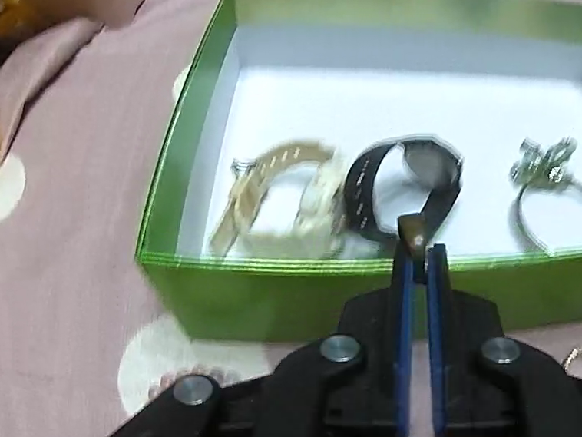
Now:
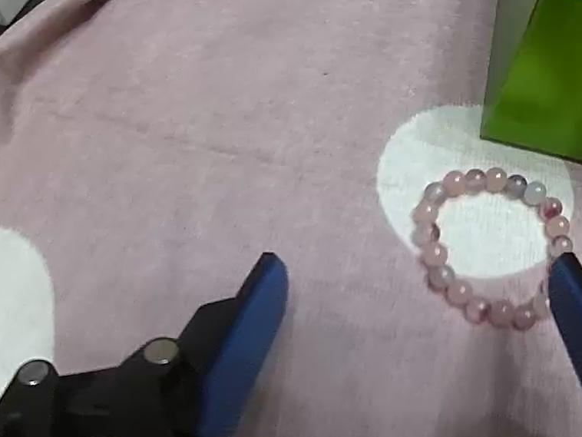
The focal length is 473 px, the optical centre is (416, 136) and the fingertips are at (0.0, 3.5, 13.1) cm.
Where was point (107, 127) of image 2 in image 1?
out of view
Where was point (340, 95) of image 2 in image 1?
[89, 320]
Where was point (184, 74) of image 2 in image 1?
out of view
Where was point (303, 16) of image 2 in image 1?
[61, 250]
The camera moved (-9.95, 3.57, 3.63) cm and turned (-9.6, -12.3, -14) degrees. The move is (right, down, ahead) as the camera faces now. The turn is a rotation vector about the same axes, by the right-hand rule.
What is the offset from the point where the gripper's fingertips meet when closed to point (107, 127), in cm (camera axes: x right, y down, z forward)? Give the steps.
Same point in image 1: out of view, so can't triangulate
Estimated depth ≈ 15.2 cm
Right of the camera ≈ -11.7 cm
Down from the camera ≈ -0.3 cm
From the fingertips = (right, down, depth) - fingertips = (-11.7, -0.3, 15.2) - (0.0, 3.5, 13.1) = (-11.7, -3.8, 2.1) cm
Between the fingers? no
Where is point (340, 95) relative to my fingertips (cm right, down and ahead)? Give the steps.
Same point in image 1: (89, 320)
Lens distortion: too large to triangulate
Estimated depth ≈ 17.7 cm
Right of the camera = (x - centre x) × depth / focal length = (340 - 416) × 17.7 / 473 = -2.8 cm
Down from the camera = (y - centre y) × depth / focal length = (95 - 136) × 17.7 / 473 = -1.5 cm
From the fingertips = (right, down, depth) - fingertips = (-2.8, -1.5, 17.7) - (0.0, 3.5, 13.1) = (-2.8, -5.0, 4.6) cm
Between the fingers? no
